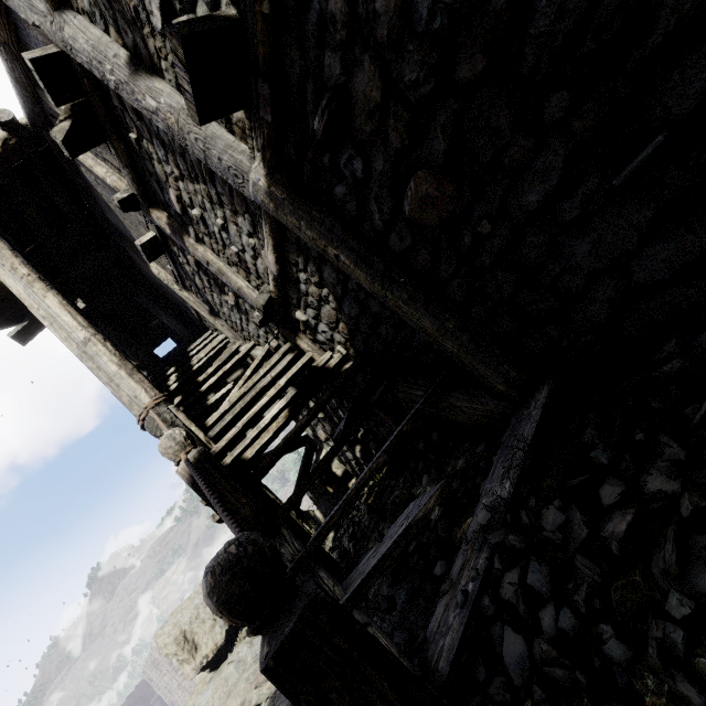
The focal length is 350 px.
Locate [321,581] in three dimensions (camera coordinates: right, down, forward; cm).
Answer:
(-21, 153, 236)

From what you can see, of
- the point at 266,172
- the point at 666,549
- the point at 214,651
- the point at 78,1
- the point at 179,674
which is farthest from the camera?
the point at 179,674

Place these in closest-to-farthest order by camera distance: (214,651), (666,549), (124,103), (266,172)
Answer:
(666,549), (266,172), (124,103), (214,651)

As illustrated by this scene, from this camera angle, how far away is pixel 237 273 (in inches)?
203

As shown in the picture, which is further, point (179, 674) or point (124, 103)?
point (179, 674)

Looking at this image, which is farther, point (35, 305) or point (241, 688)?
point (241, 688)

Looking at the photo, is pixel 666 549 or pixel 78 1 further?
pixel 78 1

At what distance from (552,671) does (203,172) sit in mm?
4384

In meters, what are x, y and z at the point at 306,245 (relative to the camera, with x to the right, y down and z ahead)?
(-0.44, -1.01, 3.32)

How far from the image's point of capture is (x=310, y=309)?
4301 millimetres

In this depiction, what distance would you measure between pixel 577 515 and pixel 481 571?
68 cm

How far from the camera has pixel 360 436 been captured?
6.29 metres

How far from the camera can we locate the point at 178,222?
5387 mm

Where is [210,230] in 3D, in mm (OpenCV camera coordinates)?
(-1933, -1665, 4777)

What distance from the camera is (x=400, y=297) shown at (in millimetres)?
2691

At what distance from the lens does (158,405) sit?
178 inches

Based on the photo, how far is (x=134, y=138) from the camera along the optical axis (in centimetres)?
428

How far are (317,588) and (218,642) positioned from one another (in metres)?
10.6

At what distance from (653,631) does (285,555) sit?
2.33 m

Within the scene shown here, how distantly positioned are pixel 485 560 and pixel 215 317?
23.4 ft

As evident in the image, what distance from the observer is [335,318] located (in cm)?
402

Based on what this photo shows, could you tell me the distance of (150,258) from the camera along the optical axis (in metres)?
6.46

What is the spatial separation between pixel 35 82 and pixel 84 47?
3.09 meters
